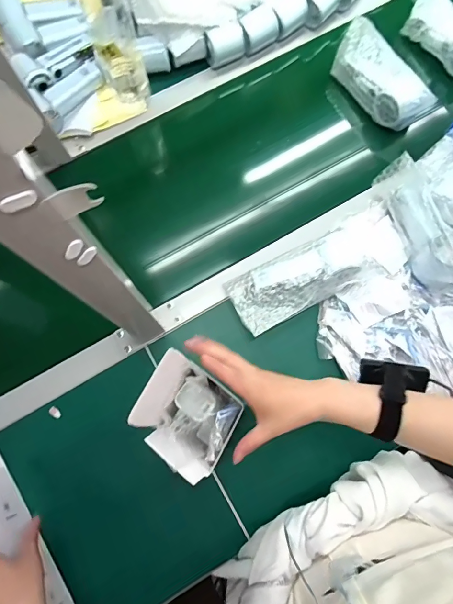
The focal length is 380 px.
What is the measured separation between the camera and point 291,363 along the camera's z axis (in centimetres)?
59.2

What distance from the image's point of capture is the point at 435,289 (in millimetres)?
556

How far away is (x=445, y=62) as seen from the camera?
2.191 ft

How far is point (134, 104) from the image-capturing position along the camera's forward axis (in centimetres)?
65.7

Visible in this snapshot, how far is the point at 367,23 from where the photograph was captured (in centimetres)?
61.6

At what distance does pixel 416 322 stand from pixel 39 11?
2.590 feet

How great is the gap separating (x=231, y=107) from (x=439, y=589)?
125.6cm

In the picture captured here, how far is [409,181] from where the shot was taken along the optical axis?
1.825 feet

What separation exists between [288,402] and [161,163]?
2.008 feet

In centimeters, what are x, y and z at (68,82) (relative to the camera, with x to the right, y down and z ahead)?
(-26.0, -36.2, 62.9)

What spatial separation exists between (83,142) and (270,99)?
73.3 centimetres

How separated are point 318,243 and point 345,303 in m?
0.096

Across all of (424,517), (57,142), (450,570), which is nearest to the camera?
(450,570)

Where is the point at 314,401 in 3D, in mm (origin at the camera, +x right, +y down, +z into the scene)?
(92, 104, 398)

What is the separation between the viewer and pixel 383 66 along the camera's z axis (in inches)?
23.99

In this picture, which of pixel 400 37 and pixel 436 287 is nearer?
pixel 436 287

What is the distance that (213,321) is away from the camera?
0.597 metres

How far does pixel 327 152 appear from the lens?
74.1cm

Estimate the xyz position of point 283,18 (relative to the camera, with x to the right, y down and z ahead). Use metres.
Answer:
(0.097, -0.485, 0.653)

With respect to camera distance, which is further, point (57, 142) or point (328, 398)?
point (57, 142)

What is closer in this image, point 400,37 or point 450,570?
point 450,570

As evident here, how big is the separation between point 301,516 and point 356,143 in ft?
2.037

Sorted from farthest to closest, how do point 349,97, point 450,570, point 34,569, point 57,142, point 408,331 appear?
point 349,97 → point 57,142 → point 408,331 → point 34,569 → point 450,570
